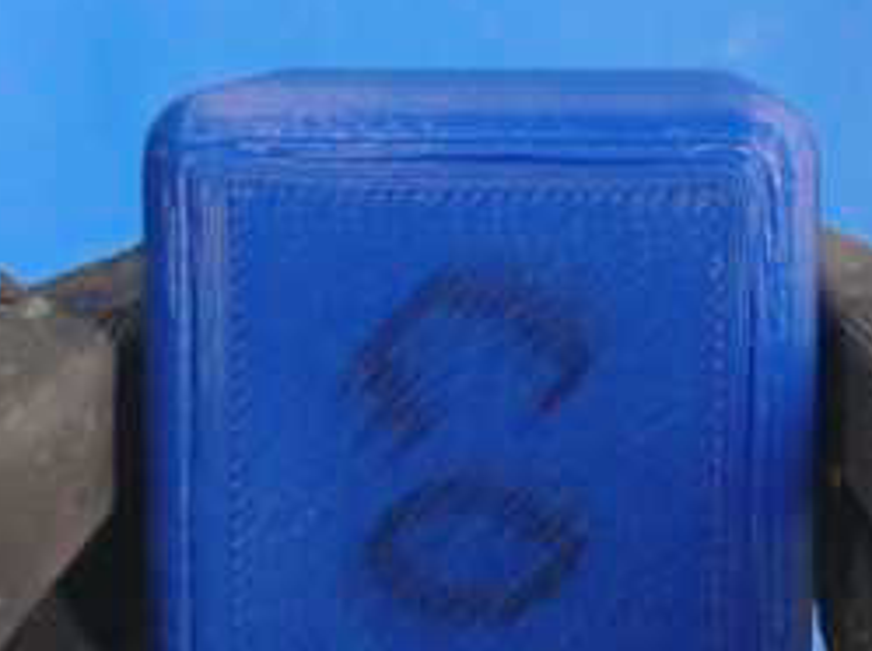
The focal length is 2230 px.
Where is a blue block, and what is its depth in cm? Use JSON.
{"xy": [481, 421], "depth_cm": 12.8}
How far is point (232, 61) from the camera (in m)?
0.358
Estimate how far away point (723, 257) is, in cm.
12.8
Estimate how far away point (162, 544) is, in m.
0.128
